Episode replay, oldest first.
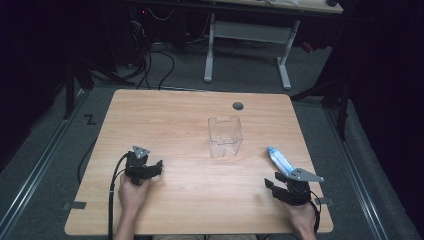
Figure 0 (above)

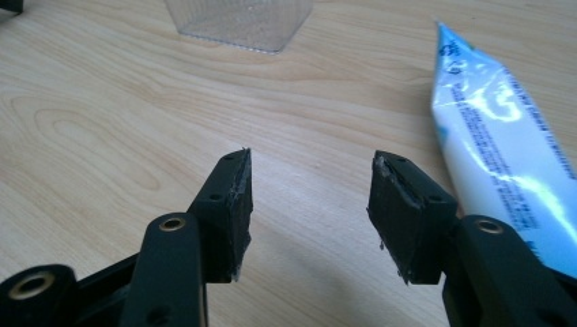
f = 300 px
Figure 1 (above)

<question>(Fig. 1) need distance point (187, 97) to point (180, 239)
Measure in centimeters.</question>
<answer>approximately 16.7 centimetres</answer>
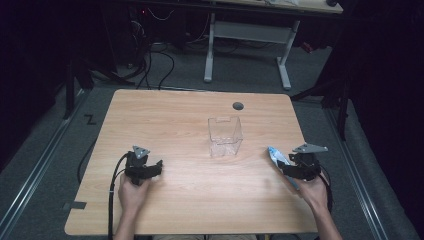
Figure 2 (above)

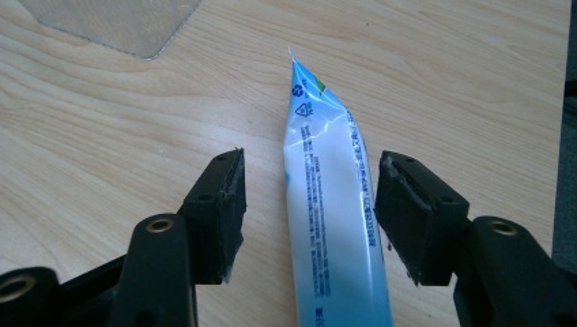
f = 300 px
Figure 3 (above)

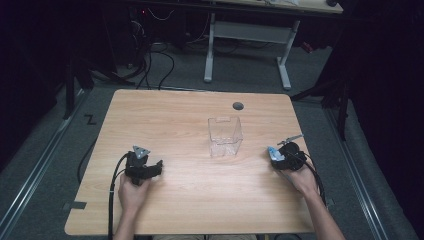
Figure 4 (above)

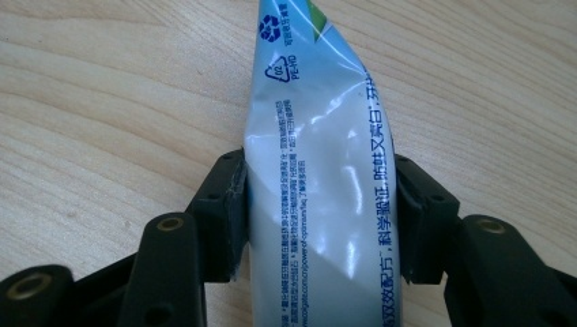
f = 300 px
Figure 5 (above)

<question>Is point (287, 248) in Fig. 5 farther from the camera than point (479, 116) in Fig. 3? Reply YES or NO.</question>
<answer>NO</answer>
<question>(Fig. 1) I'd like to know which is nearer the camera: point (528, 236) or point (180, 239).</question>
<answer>point (180, 239)</answer>
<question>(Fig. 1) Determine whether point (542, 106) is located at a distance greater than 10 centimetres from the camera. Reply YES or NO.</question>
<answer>YES</answer>
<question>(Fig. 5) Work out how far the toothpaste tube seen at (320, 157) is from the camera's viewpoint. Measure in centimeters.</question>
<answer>approximately 7.9 centimetres</answer>
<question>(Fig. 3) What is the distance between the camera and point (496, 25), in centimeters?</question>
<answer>approximately 25.1 centimetres</answer>
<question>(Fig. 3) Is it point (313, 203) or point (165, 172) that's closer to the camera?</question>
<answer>point (313, 203)</answer>
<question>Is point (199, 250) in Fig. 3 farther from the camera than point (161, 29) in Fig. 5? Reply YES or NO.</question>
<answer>NO</answer>
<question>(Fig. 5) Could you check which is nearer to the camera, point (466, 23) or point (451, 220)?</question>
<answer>point (451, 220)</answer>
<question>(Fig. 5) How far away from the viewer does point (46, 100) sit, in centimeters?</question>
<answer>approximately 11.0 centimetres</answer>
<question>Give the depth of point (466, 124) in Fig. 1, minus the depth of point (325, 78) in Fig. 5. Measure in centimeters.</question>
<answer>7.2 centimetres</answer>
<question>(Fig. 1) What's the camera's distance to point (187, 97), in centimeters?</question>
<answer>approximately 21.1 centimetres</answer>
